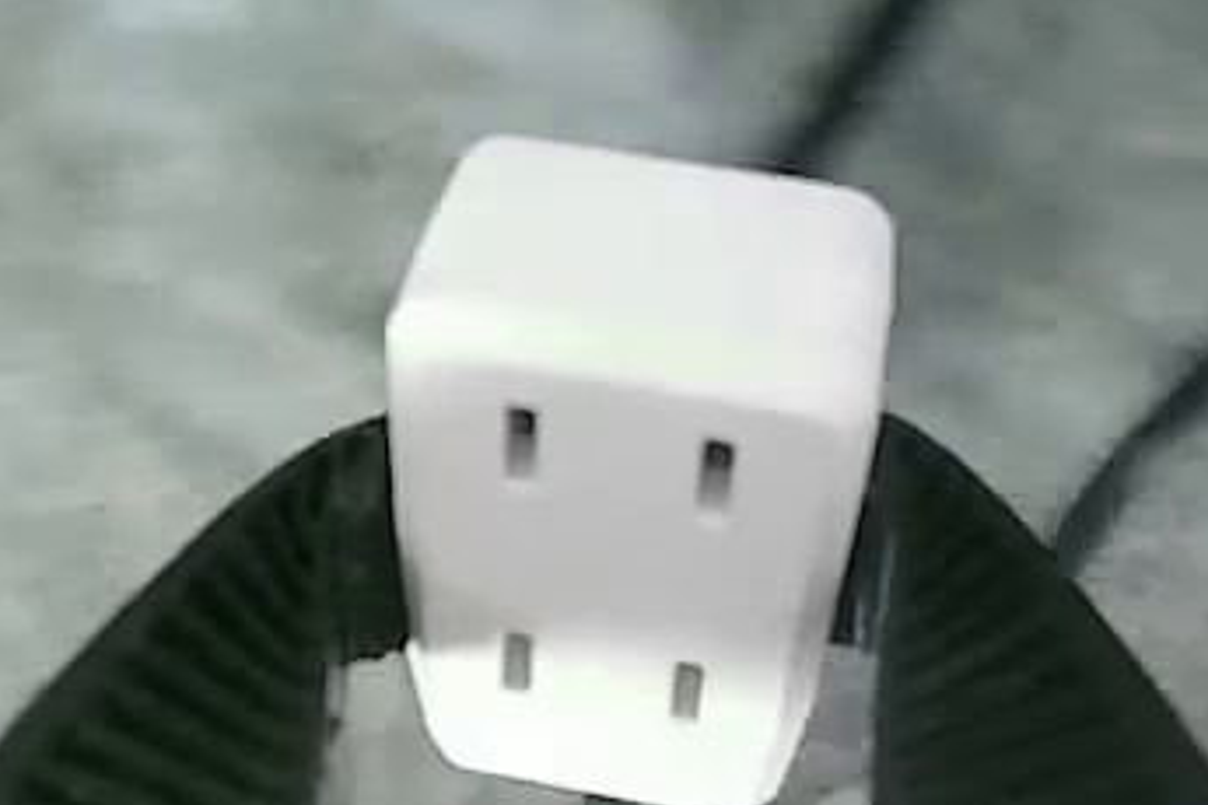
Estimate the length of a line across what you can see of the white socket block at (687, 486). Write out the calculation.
Actual span ≈ 3.5 cm
Edges: (389, 437), (859, 515)
Apparent span = √((859 − 389)² + (515 − 437)²) = 476 px
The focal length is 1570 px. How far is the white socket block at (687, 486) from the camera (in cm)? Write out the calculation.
Depth = focal length × actual span / apparent span = 1570 × 3.5 / 476 = 11.5 cm
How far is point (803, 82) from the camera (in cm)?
14.9
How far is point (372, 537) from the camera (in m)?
0.118
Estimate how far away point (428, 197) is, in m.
0.157
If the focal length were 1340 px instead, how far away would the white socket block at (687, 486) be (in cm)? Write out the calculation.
Depth = focal length × actual span / apparent span = 1340 × 3.5 / 476 = 9.9 cm
